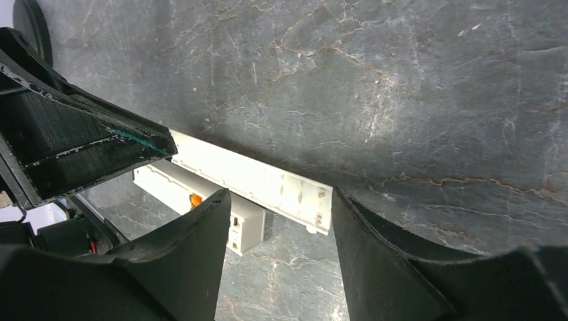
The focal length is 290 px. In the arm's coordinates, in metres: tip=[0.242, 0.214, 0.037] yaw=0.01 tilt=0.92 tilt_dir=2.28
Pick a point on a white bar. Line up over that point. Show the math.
White bar: at (291, 194)
Where the gripper would land: (303, 184)
Gap right in the picture ≈ -0.008 m
Gap up in the picture ≈ -0.007 m
Picture right, in the arm's axes = (cos(yaw), sin(yaw)) = (cos(0.01), sin(0.01)) = (1.000, 0.010)
Picture up, in the arm's axes = (-sin(yaw), cos(yaw)) = (-0.010, 1.000)
Move = gap right · picture right + gap up · picture up = -0.008 · (1.000, 0.010) + (-0.007) · (-0.010, 1.000) = (-0.008, -0.007) m
New position = tip + move = (0.242, 0.214) + (-0.008, -0.007) = (0.234, 0.207) m
Distance to move = √((-0.008)² + (-0.007)²) = 0.011 m
Lined up before moving (within 0.02 m)? 0.011 < 0.02, so yes
